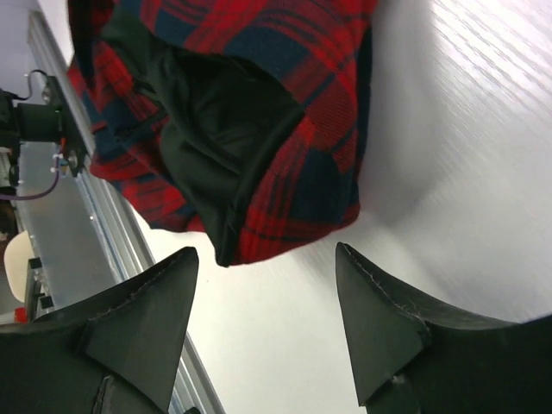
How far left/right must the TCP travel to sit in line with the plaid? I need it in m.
About 0.016 m to the right, I think.
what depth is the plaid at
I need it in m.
Roughly 0.128 m.
